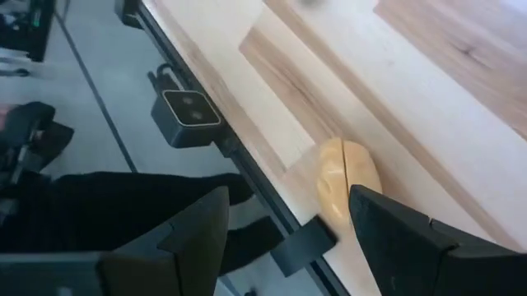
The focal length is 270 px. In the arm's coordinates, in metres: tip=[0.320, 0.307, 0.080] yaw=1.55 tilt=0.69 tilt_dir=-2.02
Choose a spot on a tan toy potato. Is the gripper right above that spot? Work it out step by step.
Tan toy potato: pixel (348, 169)
Where the gripper would land: (339, 176)
Gap right in the picture ≈ 0.003 m
Gap up in the picture ≈ 0.004 m
Picture right, in the arm's axes = (cos(yaw), sin(yaw)) = (cos(1.55), sin(1.55)) = (0.021, 1.000)
Picture up, in the arm's axes = (-sin(yaw), cos(yaw)) = (-1.000, 0.021)
Move = gap right × picture right + gap up × picture up = 0.003 × (0.021, 1.000) + 0.004 × (-1.000, 0.021) = (-0.004, 0.003) m
Target = tip + move = (0.320, 0.307) + (-0.004, 0.003) = (0.316, 0.310) m
Length of the move = √((-0.004)² + 0.003²) = 0.005 m
Lined up (within 0.02 m)? 0.005 < 0.02, so yes
